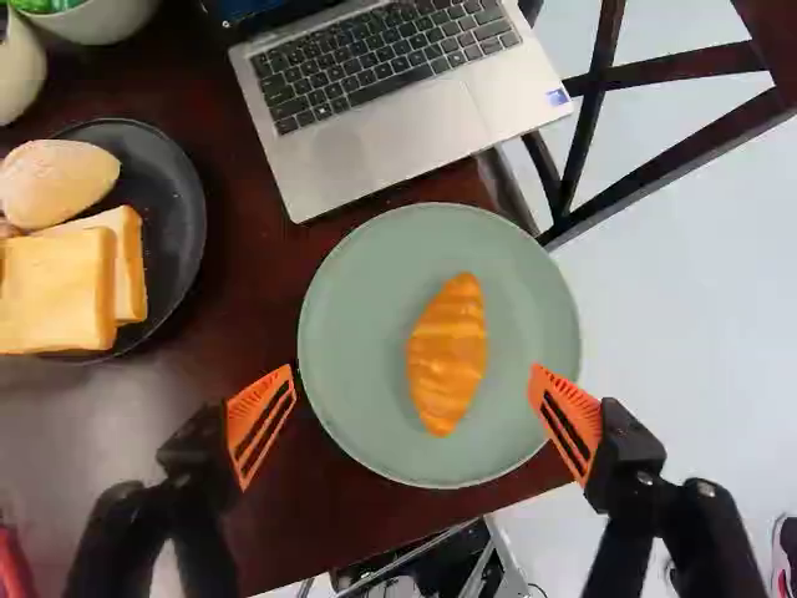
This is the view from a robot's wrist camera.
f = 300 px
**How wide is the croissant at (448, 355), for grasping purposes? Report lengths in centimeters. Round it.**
approximately 7 centimeters

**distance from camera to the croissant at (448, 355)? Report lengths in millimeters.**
approximately 233 millimeters

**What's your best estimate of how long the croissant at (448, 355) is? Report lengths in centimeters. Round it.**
approximately 13 centimeters

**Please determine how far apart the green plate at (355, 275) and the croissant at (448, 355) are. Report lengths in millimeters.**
approximately 116 millimeters

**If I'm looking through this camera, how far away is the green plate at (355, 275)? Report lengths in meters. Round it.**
approximately 0.28 meters

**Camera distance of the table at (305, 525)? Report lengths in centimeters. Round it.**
approximately 26 centimeters

